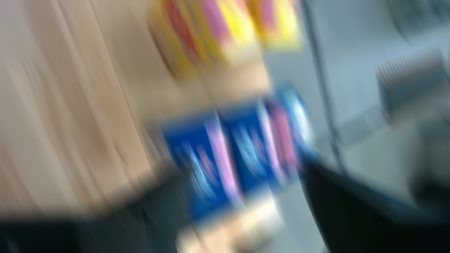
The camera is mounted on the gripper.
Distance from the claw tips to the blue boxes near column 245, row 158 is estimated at 0.069 m.
